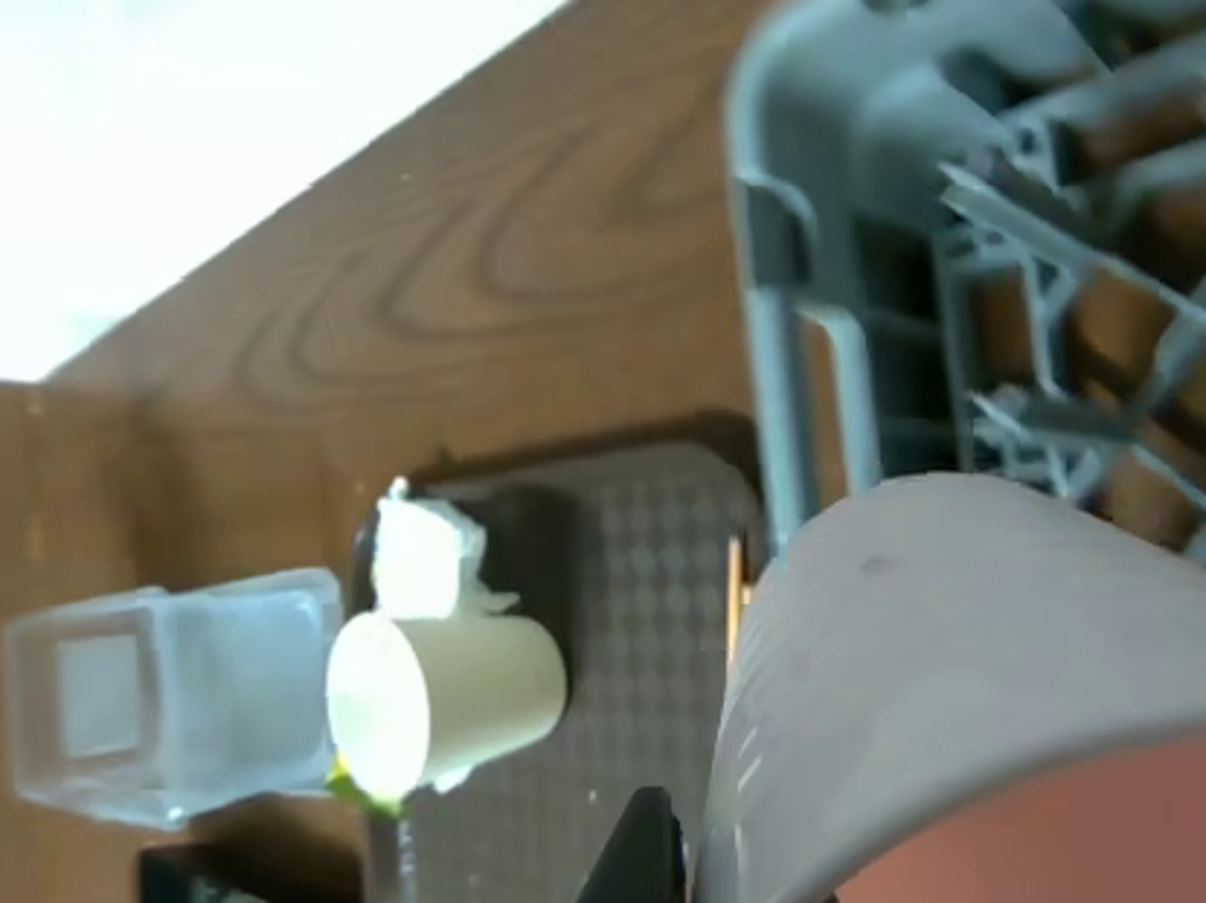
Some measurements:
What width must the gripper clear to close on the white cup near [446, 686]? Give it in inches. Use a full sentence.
Side to side, the width of the white cup near [446, 686] is about 2.8 inches.
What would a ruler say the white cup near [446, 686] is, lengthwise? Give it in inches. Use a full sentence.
The actual length of the white cup near [446, 686] is close to 4.0 inches.
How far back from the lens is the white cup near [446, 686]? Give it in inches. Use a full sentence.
Seen from the camera, the white cup near [446, 686] lies at a depth of 14.7 inches.
